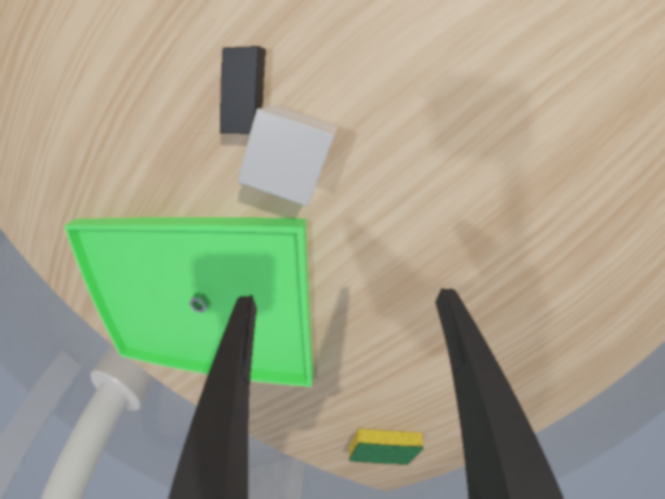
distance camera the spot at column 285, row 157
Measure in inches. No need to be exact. Approximately 6 in.
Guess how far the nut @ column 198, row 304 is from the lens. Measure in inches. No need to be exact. Approximately 10 in.
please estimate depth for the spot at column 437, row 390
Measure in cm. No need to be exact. Approximately 31 cm.
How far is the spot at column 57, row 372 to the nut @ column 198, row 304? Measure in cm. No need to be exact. Approximately 223 cm.
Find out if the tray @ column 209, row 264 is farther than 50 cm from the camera No.
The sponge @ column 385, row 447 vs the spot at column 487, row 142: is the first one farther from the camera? Yes.
